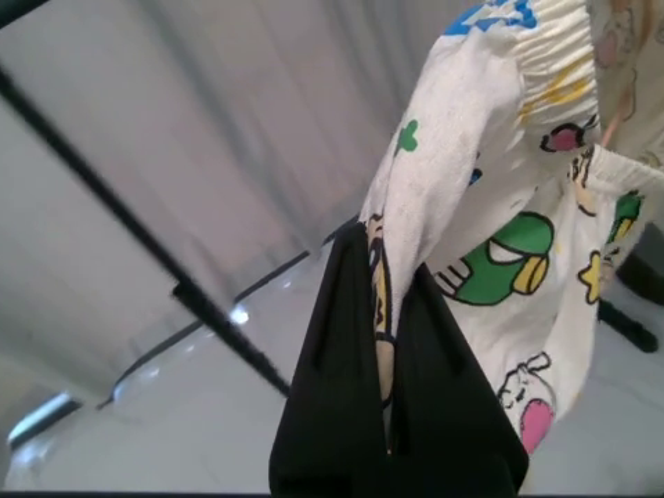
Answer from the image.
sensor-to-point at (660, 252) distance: 93 cm
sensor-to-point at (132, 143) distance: 128 cm
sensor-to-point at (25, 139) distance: 112 cm
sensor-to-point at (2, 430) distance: 152 cm
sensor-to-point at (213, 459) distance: 131 cm
